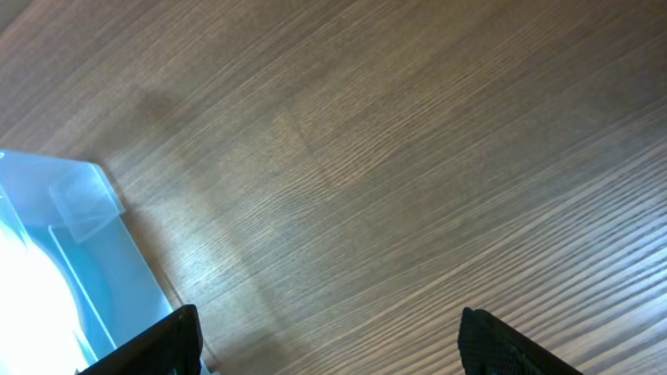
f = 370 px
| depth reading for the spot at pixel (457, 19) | 0.333 meters |
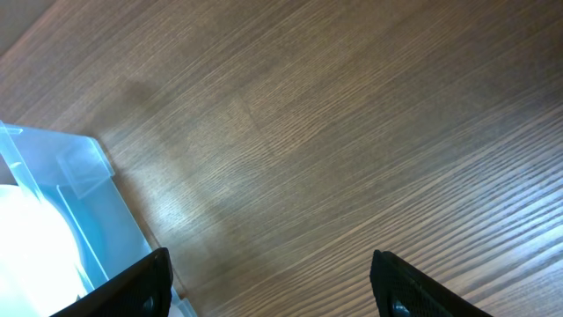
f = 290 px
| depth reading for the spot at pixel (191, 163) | 0.386 meters |
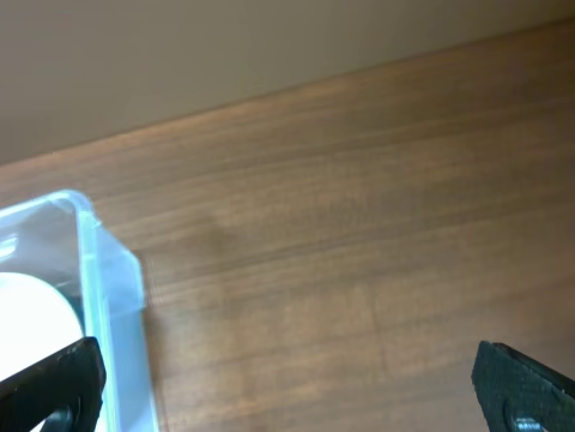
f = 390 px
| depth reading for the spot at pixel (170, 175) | 0.509 meters |
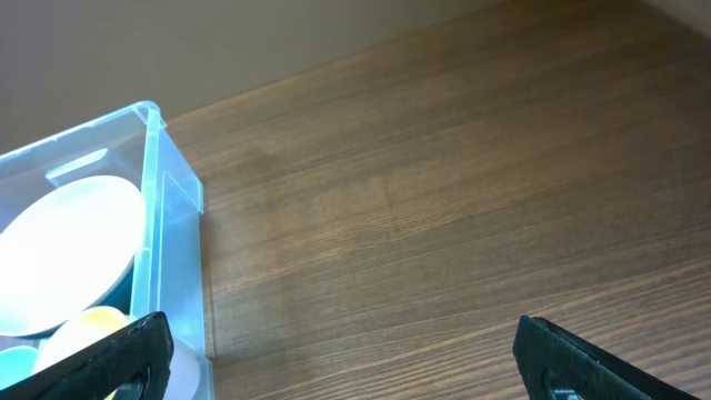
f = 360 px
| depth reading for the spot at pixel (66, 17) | 0.494 meters |
